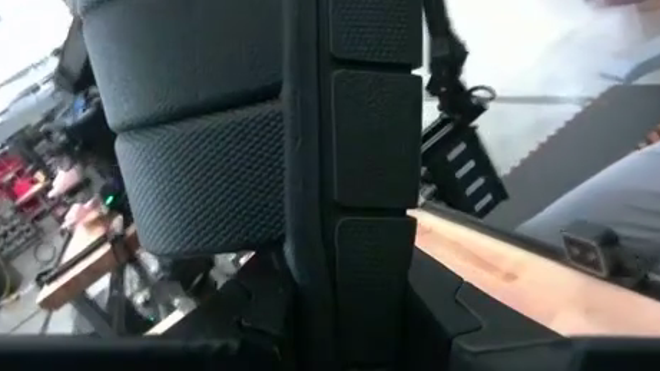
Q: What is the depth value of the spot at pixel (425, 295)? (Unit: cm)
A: 7.2 centimeters
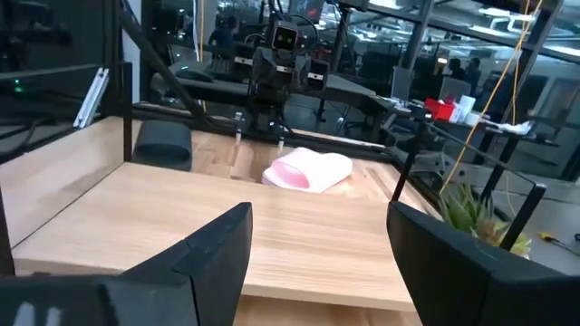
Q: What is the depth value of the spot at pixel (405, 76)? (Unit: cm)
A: 348.8 centimeters
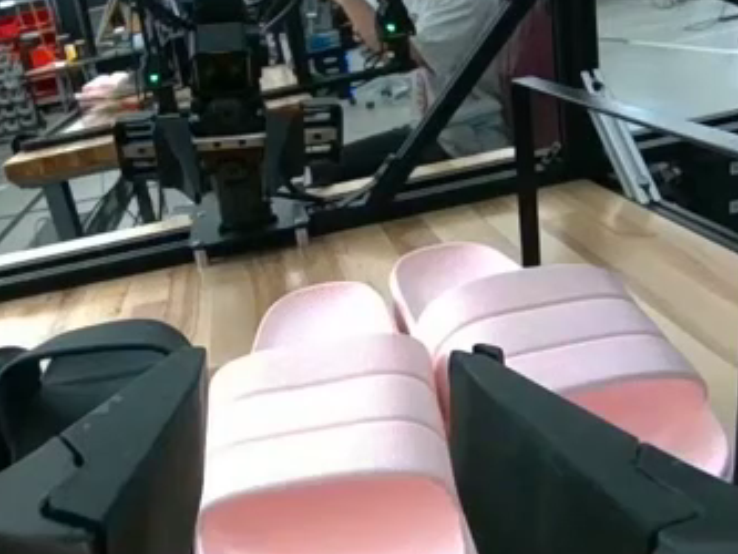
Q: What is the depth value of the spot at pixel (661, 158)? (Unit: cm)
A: 82.2 centimeters
